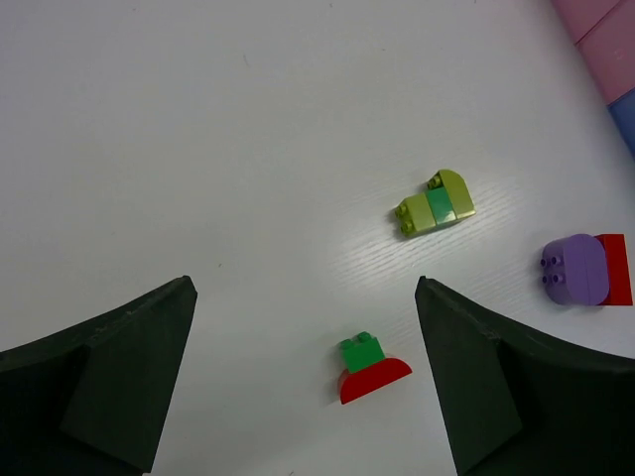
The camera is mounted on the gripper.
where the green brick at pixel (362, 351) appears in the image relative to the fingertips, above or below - below
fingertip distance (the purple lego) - 0.293 m
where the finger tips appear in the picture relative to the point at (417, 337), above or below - above
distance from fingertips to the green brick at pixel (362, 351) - 0.184 m
